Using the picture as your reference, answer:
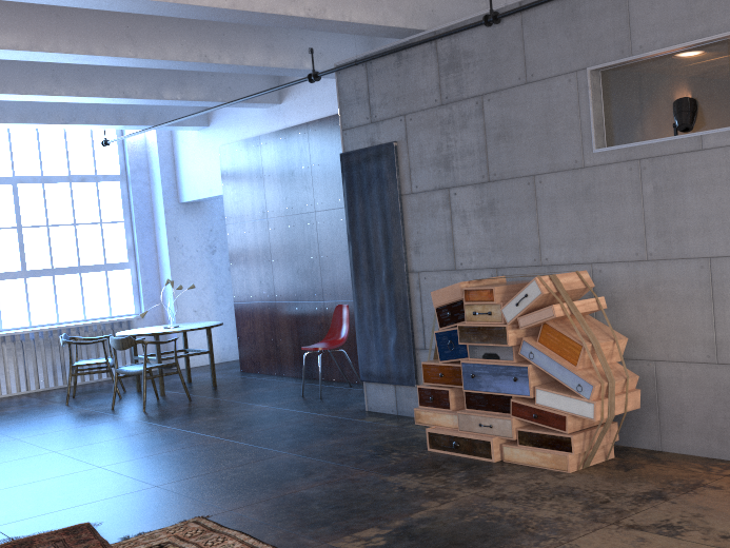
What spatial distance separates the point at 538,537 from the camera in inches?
189

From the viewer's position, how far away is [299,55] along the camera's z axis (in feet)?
31.9

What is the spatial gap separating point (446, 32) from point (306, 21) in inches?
45.2

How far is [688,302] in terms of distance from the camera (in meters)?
6.02

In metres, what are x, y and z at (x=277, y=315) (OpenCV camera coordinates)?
(-1.13, 0.55, 12.37)

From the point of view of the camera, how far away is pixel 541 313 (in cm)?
605

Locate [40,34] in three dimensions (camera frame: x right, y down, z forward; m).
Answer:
(-2.72, -2.02, 8.23)

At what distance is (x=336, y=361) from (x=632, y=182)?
518 centimetres

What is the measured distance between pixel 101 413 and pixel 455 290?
18.0 ft

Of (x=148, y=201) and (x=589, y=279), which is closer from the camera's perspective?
(x=589, y=279)

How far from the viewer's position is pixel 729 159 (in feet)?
18.6

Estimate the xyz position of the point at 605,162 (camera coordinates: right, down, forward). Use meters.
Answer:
(1.70, -0.79, 6.49)

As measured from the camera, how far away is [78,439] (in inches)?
362

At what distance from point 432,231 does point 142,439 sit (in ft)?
10.9

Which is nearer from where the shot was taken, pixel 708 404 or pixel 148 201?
pixel 708 404

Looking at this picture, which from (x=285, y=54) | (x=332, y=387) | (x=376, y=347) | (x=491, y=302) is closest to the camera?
(x=491, y=302)

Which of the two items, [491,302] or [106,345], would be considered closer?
[491,302]

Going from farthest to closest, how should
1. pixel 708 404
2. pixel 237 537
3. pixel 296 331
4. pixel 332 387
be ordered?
pixel 296 331
pixel 332 387
pixel 708 404
pixel 237 537

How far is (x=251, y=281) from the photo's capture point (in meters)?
12.9

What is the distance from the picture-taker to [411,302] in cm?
842

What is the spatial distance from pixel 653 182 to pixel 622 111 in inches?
24.6

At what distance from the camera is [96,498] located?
6738mm

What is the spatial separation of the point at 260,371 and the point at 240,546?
7742mm
